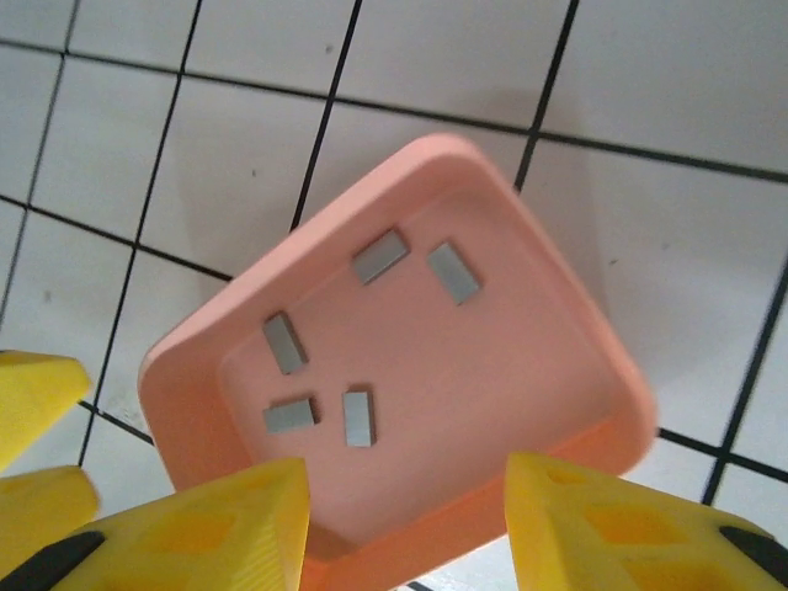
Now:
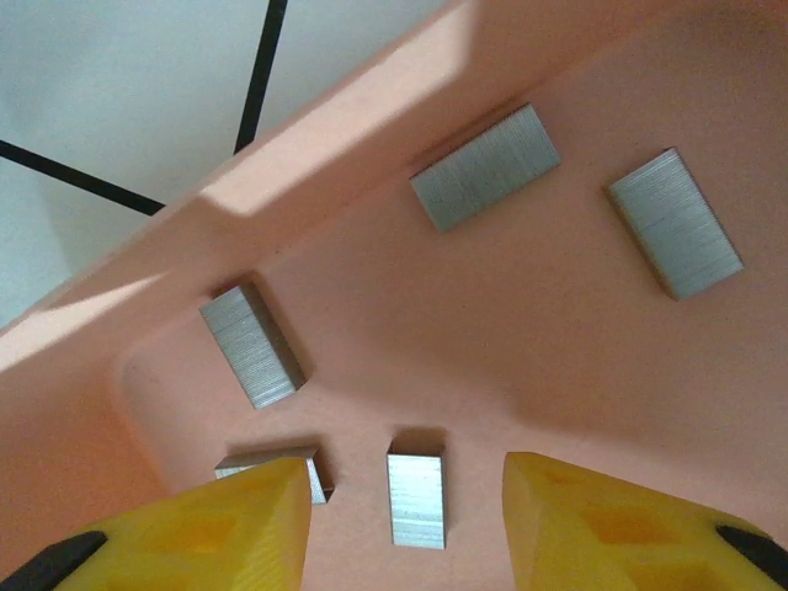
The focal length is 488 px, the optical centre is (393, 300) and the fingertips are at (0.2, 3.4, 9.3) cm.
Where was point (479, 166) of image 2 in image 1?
[376, 255]
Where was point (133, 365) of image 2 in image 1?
[228, 361]
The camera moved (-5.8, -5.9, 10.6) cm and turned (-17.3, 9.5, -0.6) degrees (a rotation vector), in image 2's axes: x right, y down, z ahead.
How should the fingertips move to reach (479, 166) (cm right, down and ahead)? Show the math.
In image 1: (376, 255)
Lens distortion: small
Corrected for the turn = (376, 255) rotated by (17.3, -9.5, 0.6) degrees = (290, 93)
Shift in x = 290 - 479 = -189 px
Pixels from centre = 290 - 393 = -103 px
Depth = (focal length × move right - pixels from centre × move ahead) / shift = (488 × (-5.8) - (-103) × 10.6) / (-189) = (-2830.4 - (-1091.8)) / (-189) = -1738.6 / (-189) = 9.2 cm
Right of the camera = (x - centre x) × depth / focal length = (479 - 393) × 9.2 / 488 = 1.6 cm
Down from the camera = (y - centre y) × depth / focal length = (166 - 300) × 9.2 / 488 = -2.5 cm
Offset = (right, down, depth) - fingertips = (1.6, -2.5, 9.2) - (0.2, 3.4, 9.3) = (1.4, -5.9, -0.1) cm
If I closed now, would that point be between the fingertips? no
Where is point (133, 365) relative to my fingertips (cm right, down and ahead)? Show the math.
In image 1: (228, 361)
Lens distortion: small
Corrected for the turn = (228, 361) rotated by (17.3, -9.5, 0.6) degrees = (129, 209)
Shift in y = 209 - 365 = -156 px
Pixels from centre = 209 - 300 = -91 px
Depth = (focal length × move down - pixels from centre × move ahead) / shift = (488 × (-5.9) - (-91) × 10.6) / (-156) = (-2879.2 - (-964.6)) / (-156) = -1914.6 / (-156) = 12.3 cm
Right of the camera = (x - centre x) × depth / focal length = (133 - 393) × 12.3 / 488 = -6.6 cm
Down from the camera = (y - centre y) × depth / focal length = (365 - 300) × 12.3 / 488 = 1.6 cm
Offset = (right, down, depth) - fingertips = (-6.6, 1.6, 12.3) - (0.2, 3.4, 9.3) = (-6.8, -1.8, 3.0) cm
If I closed now, would that point be between the fingertips? no
